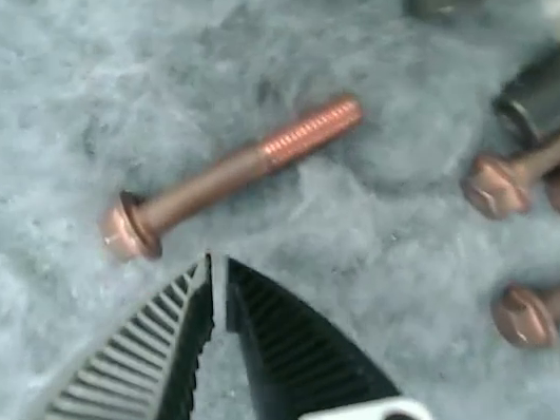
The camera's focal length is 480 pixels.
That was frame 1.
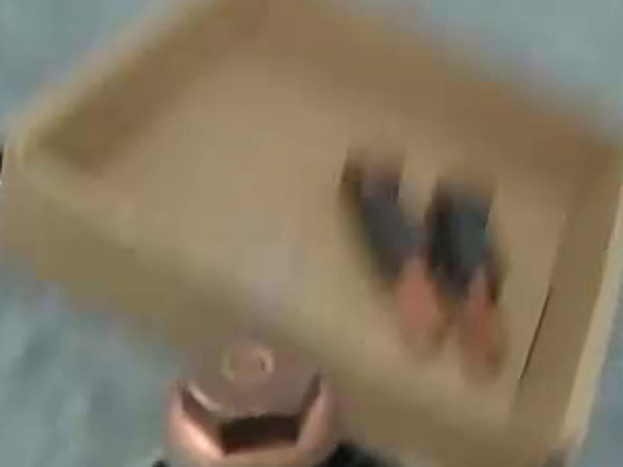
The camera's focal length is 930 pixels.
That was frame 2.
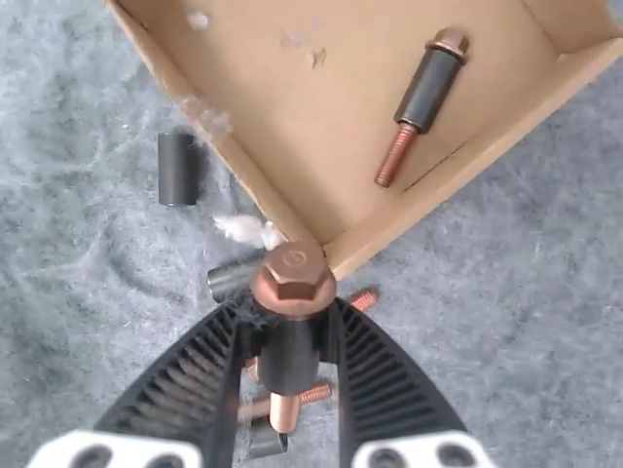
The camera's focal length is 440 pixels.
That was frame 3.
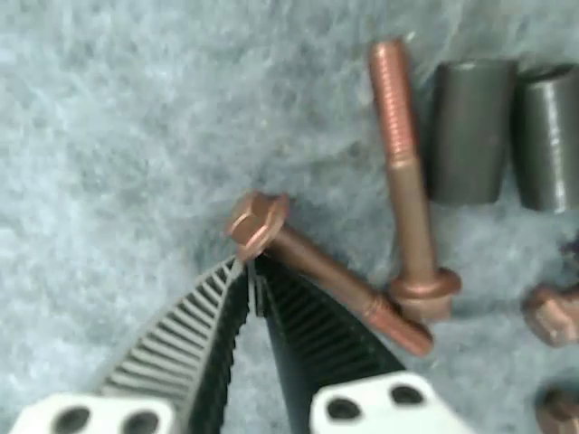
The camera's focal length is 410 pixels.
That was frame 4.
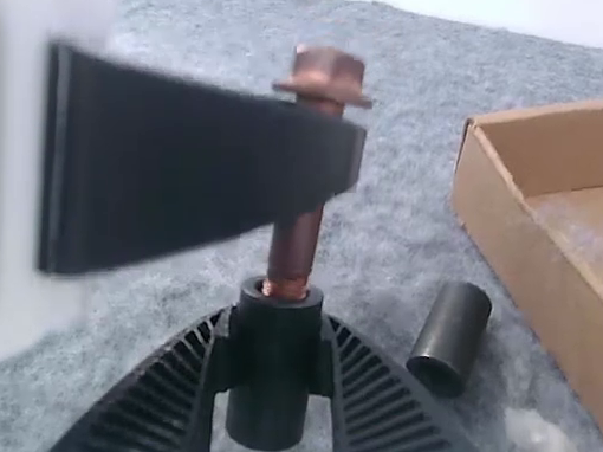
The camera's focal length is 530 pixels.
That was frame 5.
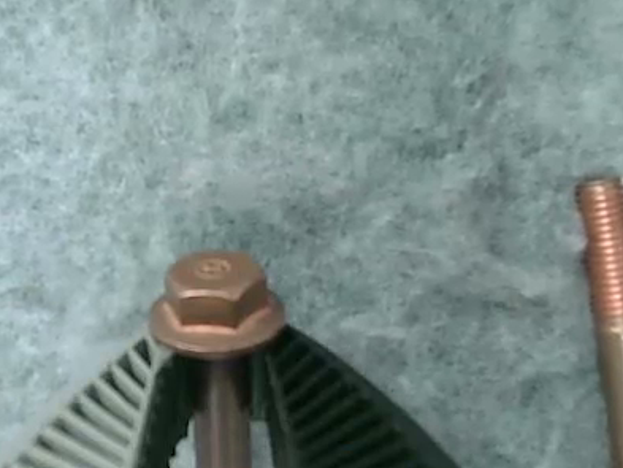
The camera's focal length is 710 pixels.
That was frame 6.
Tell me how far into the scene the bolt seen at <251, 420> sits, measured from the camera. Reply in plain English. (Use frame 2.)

I'd estimate 10.8 cm.

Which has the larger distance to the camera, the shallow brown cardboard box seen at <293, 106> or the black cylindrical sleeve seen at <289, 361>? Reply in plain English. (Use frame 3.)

Farther: the shallow brown cardboard box

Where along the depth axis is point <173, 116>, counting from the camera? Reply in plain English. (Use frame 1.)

12.7 cm, roughly.

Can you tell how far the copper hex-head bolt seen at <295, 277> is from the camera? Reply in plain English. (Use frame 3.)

Around 10.2 cm.

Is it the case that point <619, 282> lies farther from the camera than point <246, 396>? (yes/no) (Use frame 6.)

yes

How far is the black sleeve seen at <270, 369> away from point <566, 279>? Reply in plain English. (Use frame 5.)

That's roughly 9.5 cm.

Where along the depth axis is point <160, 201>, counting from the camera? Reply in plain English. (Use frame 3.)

The depth is 21.6 cm.

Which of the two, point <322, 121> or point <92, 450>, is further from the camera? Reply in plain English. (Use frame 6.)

Point <322, 121> is more distant.

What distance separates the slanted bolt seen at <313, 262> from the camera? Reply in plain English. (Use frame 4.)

About 11.4 cm from the camera.

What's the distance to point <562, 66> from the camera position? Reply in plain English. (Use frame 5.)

Depth: 35.6 cm.

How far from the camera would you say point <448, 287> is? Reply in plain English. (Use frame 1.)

Looks like 15.0 cm.

